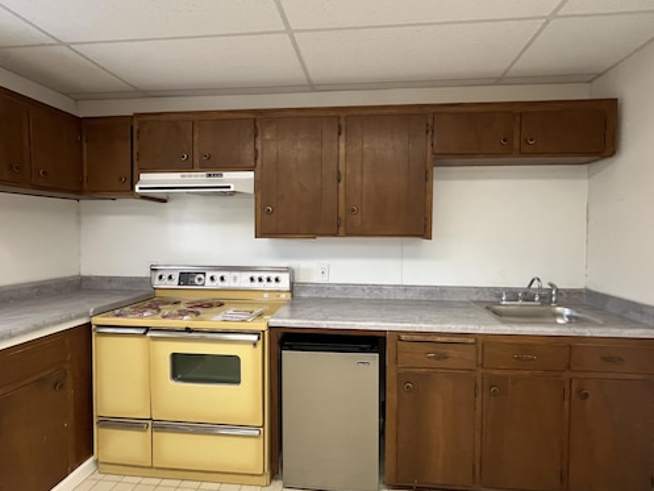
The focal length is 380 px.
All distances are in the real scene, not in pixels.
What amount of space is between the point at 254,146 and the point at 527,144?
5.25 ft

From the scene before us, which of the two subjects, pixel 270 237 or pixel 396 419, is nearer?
pixel 396 419

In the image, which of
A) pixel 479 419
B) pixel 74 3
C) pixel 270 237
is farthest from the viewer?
pixel 270 237

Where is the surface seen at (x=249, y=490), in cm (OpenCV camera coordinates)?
(-41, 131, 203)

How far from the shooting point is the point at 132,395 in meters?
2.12

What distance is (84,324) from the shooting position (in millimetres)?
2102

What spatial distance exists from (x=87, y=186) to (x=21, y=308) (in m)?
0.84

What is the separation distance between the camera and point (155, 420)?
83.2 inches

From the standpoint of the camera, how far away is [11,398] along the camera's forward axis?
167 cm

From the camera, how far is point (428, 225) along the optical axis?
7.29 feet

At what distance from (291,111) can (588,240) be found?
2046mm

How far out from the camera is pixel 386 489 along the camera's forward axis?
2024 mm

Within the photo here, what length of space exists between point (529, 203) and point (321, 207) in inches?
53.9

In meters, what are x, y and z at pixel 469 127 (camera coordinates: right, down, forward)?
(0.83, -0.69, 2.17)

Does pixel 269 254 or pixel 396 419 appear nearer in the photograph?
pixel 396 419

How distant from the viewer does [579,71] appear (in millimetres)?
2198

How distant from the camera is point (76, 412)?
206cm

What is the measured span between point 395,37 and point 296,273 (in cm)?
155

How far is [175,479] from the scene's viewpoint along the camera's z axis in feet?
6.95

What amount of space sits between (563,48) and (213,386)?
255 cm

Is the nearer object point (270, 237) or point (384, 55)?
point (384, 55)

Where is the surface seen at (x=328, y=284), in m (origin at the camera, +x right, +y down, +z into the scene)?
(0.01, 0.27, 2.61)

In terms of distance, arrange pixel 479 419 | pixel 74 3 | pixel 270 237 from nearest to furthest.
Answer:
pixel 74 3 < pixel 479 419 < pixel 270 237
